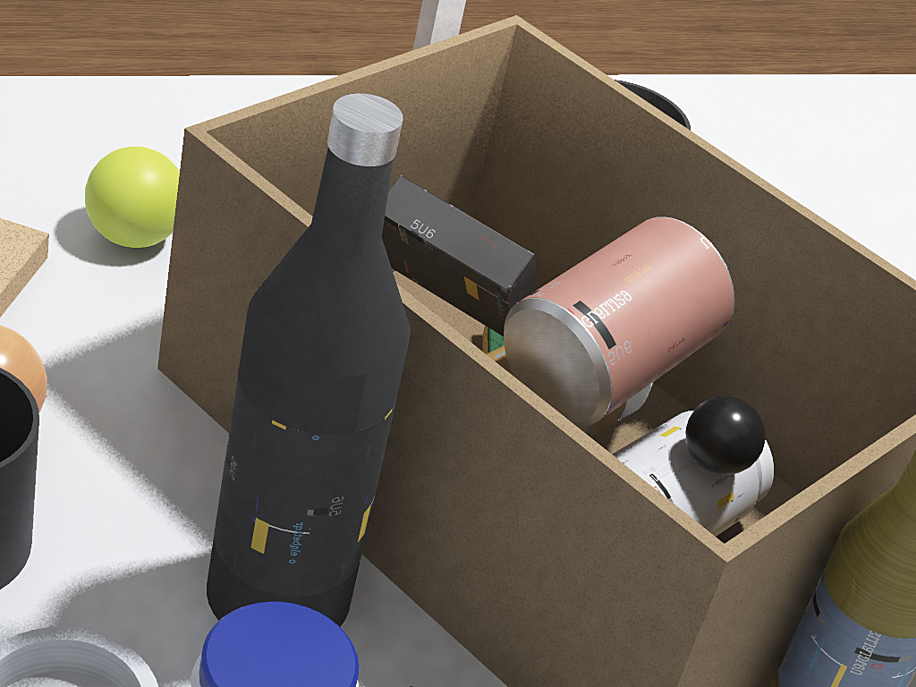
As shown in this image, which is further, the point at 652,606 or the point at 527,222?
the point at 527,222

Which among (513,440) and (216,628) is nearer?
(216,628)

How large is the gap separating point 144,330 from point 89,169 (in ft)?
0.549

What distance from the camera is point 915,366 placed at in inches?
39.68

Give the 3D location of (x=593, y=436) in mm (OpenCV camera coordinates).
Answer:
(81, 56, 1105)

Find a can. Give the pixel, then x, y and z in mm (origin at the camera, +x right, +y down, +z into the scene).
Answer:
[619,319], at (82, -12, 930)

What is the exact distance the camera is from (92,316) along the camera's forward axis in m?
1.109

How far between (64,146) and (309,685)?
21.92 inches

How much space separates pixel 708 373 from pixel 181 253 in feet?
1.078

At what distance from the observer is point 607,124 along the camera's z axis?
1.108 metres

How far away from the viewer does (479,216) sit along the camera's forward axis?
1218 millimetres

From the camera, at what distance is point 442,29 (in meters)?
2.211

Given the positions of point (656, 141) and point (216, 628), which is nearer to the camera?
point (216, 628)

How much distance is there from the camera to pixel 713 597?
81.4 cm

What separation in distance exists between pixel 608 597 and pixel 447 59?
1.251 ft

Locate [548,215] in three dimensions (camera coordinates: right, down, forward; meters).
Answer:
(0.058, -0.082, 1.171)

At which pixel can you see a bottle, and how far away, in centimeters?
[316,389], 82.7 centimeters

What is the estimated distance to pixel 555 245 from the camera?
1.177m

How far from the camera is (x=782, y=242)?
3.425ft
